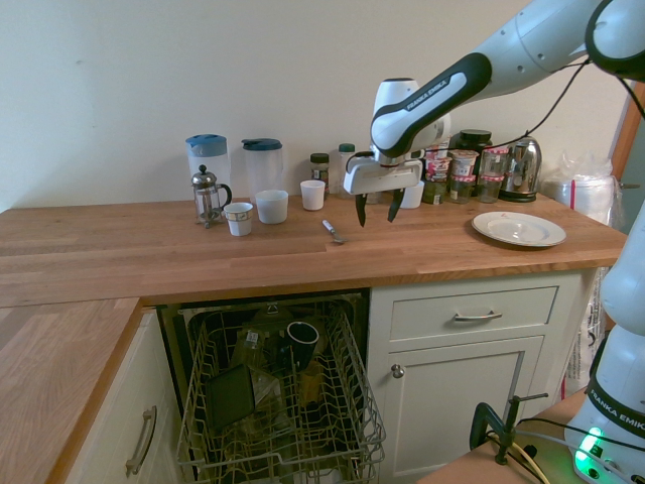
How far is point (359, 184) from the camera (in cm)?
92.6
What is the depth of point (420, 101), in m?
0.69
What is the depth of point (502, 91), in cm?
64.4
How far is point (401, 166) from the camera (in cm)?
94.9
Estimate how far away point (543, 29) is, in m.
0.56
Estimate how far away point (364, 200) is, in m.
0.96
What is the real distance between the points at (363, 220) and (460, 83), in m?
0.42
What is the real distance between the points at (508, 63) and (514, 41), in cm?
2.9
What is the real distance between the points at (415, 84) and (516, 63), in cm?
25.2
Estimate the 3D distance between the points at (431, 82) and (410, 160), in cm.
26.9
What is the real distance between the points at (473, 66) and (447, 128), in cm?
19.0
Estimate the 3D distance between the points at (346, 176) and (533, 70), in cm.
43.4
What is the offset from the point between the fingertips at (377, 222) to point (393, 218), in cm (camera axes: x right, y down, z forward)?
4.1, -1.0, 0.0
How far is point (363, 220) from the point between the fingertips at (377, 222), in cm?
5.5
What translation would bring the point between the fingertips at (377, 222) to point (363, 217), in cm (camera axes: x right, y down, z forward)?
-4.0, -1.0, -4.3
